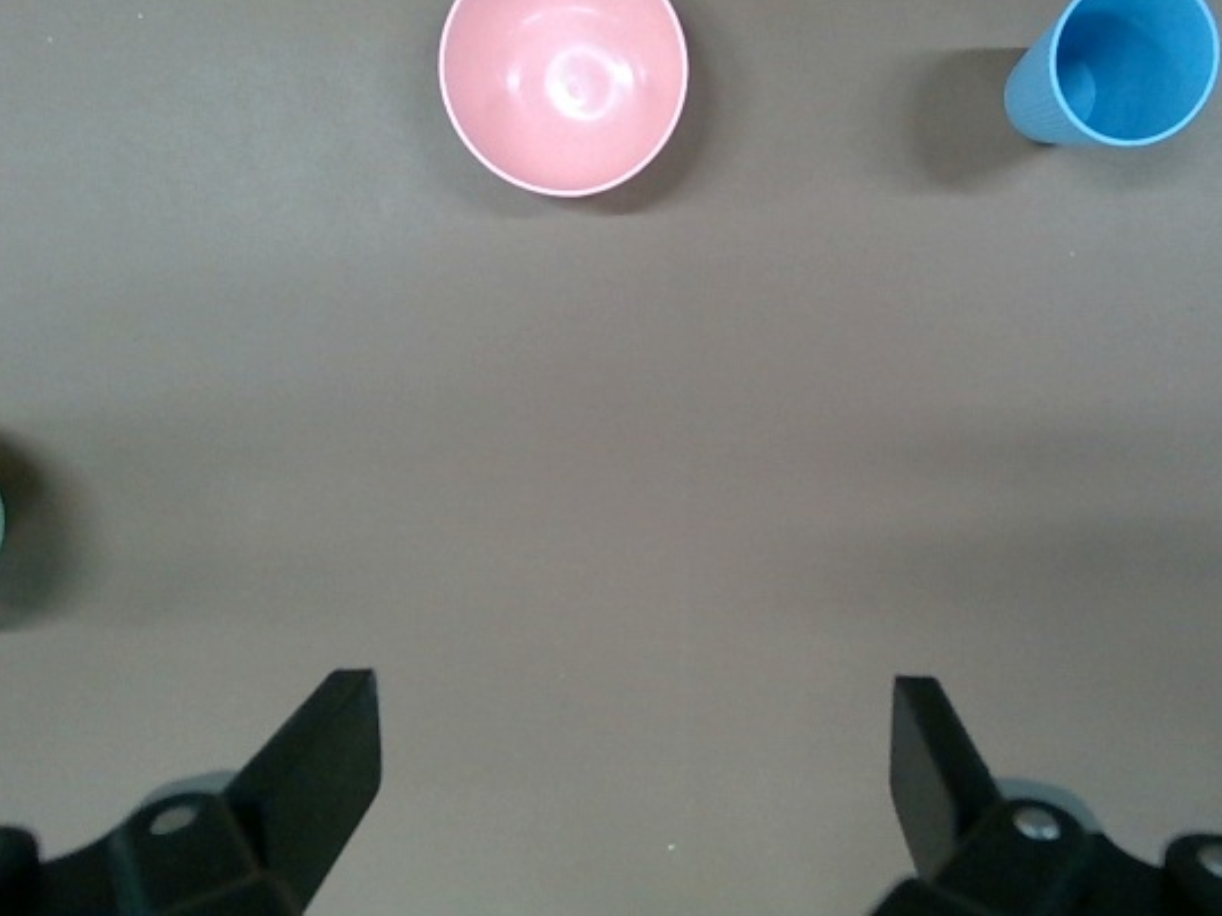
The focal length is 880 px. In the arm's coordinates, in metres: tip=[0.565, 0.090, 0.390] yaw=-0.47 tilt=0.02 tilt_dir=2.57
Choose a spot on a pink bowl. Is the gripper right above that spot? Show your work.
Pink bowl: at (563, 53)
Going straight down, the gripper lands at: (689, 398)
Error right in the picture ≈ -0.070 m
Error up in the picture ≈ 0.208 m
Picture right, in the arm's axes = (cos(yaw), sin(yaw)) = (cos(-0.47), sin(-0.47)) = (0.892, -0.453)
Picture up, in the arm's axes = (-sin(yaw), cos(yaw)) = (0.453, 0.892)
Move = error right × picture right + error up × picture up = -0.070 × (0.892, -0.453) + 0.208 × (0.453, 0.892) = (0.032, 0.217) m
New position = tip + move = (0.565, 0.090) + (0.032, 0.217) = (0.597, 0.307) m
Distance to move = √(0.032² + 0.217²) = 0.219 m
Lined up (within 0.02 m)? 0.219 ≥ 0.02, so no
